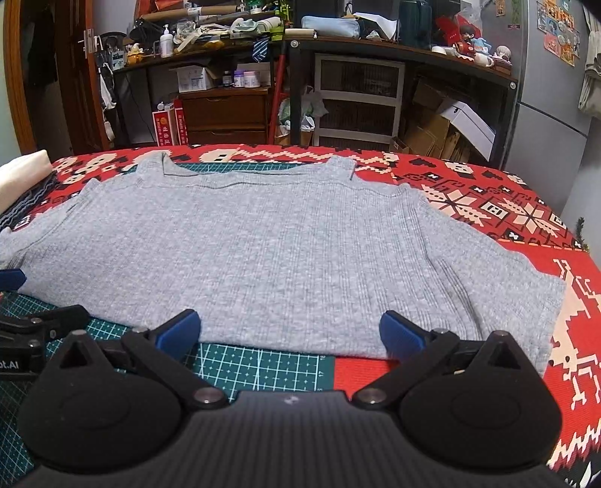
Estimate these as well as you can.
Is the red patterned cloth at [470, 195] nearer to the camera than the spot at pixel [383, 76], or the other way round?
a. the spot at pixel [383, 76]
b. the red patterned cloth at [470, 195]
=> b
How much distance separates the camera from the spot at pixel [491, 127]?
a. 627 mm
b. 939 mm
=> b
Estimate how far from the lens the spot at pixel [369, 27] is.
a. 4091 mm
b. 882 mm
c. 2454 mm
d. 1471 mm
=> b
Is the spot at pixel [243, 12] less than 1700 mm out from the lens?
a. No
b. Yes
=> b
